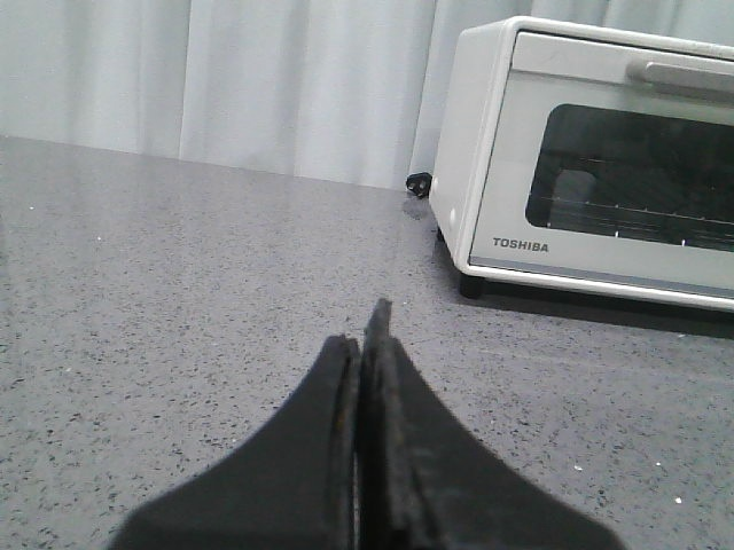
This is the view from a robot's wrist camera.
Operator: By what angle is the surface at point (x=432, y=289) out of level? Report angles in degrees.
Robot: 0
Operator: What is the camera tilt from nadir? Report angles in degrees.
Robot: 69
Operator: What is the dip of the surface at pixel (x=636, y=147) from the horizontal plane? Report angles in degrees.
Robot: 89
